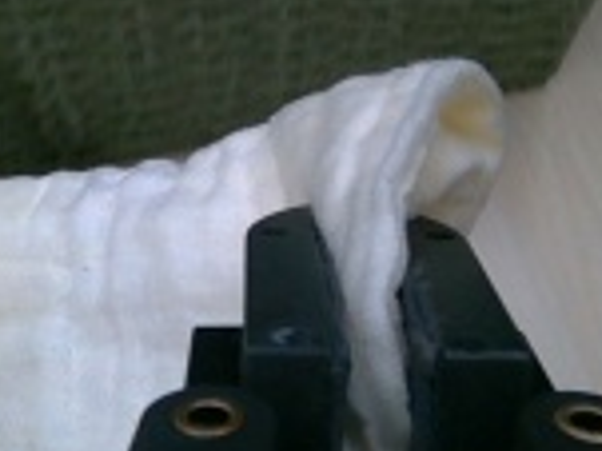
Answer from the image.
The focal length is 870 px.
(1) Could you check which is nearer to the camera, point (x=544, y=21) or point (x=576, y=433)?
Solution: Point (x=576, y=433)
(2) Need the farther of point (x=484, y=317) and point (x=161, y=125) from the camera.
Solution: Point (x=161, y=125)
(3) What's the depth to point (x=320, y=377)?
Solution: ~0.077 m
(4) What's the distance from my viewpoint to point (x=73, y=13)?
Solution: ~0.237 m
